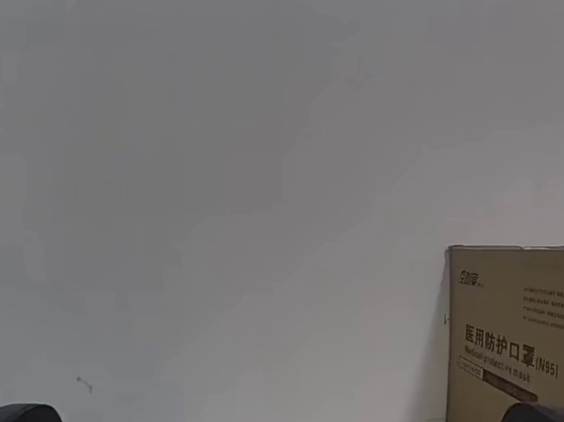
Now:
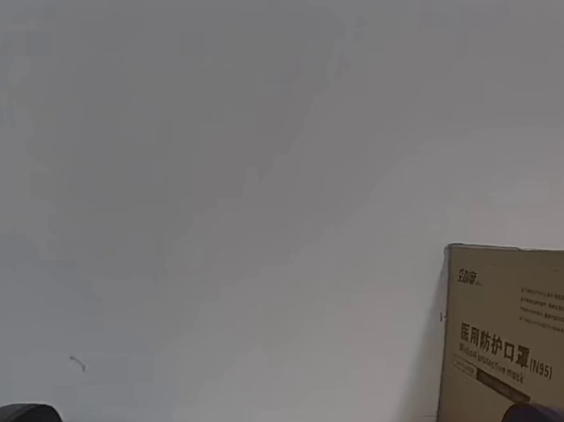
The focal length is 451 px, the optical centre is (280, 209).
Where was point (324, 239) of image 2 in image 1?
[325, 248]
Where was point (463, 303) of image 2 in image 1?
[466, 305]
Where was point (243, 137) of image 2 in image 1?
[239, 150]
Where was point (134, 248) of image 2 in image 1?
[136, 266]
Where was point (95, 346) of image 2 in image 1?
[101, 365]
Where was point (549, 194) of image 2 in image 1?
[547, 191]
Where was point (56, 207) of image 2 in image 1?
[55, 228]
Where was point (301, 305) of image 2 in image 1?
[304, 315]
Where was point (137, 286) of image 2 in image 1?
[140, 303]
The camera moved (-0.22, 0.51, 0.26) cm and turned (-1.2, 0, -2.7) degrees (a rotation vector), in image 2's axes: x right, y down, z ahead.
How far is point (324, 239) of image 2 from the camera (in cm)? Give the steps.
Same point in image 1: (325, 248)
Lens distortion: small
With the camera's turn undone = (325, 248) rotated by (1.2, 0, 2.7) degrees = (323, 241)
Shift in y = 241 - 239 = 2 px, too small to triangulate
Depth ~ 107.9 cm
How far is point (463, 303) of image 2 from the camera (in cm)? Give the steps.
Same point in image 1: (466, 305)
Lens distortion: too large to triangulate
Depth ~ 101.3 cm
